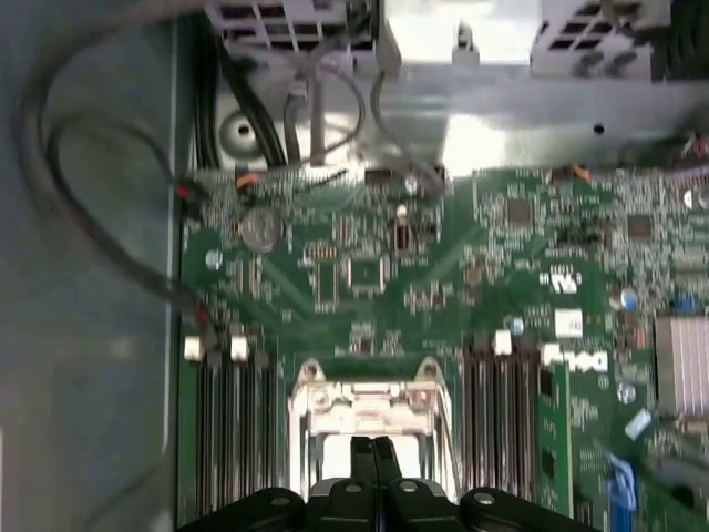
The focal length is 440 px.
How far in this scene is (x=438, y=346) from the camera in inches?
8.10

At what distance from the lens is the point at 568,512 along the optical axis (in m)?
0.171

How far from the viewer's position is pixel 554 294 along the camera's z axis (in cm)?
20.7

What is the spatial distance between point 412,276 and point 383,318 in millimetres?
24

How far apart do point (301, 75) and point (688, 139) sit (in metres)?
0.203

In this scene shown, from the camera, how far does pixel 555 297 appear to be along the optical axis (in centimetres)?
20.7

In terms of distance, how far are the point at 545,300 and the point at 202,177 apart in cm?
17.5

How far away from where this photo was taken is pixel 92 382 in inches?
5.67

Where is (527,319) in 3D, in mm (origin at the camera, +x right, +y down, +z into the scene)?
(82, 23, 206)

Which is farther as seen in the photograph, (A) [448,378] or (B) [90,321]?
(A) [448,378]

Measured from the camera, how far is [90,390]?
0.468 feet

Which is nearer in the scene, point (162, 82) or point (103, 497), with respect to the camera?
point (103, 497)

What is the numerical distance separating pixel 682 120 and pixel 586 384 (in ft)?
0.482

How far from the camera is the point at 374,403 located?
0.198 meters

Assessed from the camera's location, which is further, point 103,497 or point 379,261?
point 379,261

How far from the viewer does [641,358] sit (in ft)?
0.673

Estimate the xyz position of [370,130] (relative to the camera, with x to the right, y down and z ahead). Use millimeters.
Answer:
(8, -73, 226)

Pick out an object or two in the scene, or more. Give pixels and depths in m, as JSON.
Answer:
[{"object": "cpu cover", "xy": [371, 405], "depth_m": 0.198}]
